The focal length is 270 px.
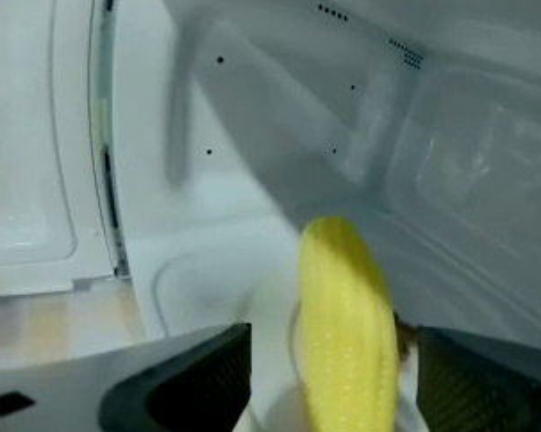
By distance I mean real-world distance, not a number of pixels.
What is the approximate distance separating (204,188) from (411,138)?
0.209 m

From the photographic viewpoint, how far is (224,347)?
0.271 ft

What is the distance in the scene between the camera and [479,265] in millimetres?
200

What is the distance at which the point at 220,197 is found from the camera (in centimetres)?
20.5

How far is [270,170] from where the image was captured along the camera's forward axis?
0.212 metres

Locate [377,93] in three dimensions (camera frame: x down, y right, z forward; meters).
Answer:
(-0.113, 0.095, 0.217)

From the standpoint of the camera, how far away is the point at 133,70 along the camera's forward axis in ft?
0.418

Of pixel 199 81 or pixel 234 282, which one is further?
pixel 234 282

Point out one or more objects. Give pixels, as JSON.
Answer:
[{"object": "yellow corn cob", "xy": [347, 352]}]

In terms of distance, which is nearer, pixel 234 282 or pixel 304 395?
pixel 304 395

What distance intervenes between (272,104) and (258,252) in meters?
0.110

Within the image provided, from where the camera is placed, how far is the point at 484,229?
195mm

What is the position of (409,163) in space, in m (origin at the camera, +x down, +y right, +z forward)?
(-0.055, 0.146, 0.255)

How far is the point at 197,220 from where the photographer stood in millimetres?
204

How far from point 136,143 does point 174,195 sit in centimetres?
4.4

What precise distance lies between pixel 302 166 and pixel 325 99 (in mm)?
60

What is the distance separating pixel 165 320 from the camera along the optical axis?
0.148m
